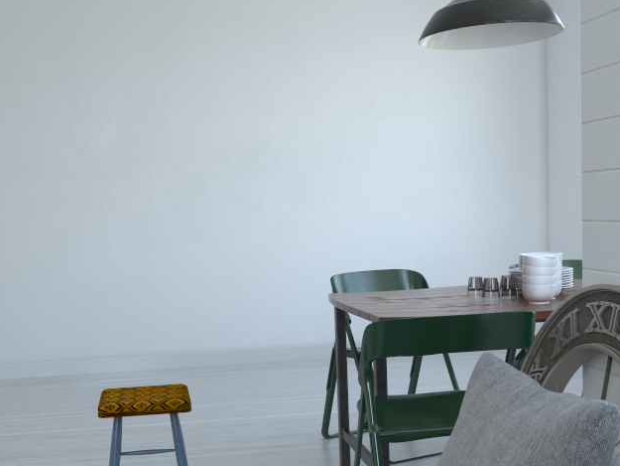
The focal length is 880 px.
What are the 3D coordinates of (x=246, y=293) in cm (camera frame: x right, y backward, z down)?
(-57, -791, 55)

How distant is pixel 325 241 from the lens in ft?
26.3

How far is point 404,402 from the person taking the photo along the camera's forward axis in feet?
11.8

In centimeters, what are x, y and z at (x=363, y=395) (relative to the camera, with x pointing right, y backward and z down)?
(20, -333, 62)

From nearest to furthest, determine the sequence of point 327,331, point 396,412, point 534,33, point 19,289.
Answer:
point 396,412
point 534,33
point 19,289
point 327,331

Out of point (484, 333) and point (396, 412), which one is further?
point (396, 412)

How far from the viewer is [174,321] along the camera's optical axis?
25.6ft

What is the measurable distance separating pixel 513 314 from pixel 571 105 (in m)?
5.13

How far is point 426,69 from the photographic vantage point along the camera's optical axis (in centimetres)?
816

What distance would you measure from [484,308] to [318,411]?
2.36 m

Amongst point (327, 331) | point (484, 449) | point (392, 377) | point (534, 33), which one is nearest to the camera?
point (484, 449)

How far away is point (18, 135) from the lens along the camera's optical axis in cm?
750

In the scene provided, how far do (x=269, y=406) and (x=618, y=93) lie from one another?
404cm

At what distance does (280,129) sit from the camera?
793cm

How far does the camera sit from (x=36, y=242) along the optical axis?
755cm

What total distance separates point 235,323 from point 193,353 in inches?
18.2

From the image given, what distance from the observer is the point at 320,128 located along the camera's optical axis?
7.99 meters

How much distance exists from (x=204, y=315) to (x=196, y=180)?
47.5 inches

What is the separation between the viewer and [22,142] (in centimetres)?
751

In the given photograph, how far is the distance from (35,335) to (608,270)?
595cm

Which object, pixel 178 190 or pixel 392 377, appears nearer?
pixel 392 377

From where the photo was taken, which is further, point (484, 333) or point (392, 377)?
point (392, 377)

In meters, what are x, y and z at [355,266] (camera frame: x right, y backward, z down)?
(0.41, -8.09, 0.31)
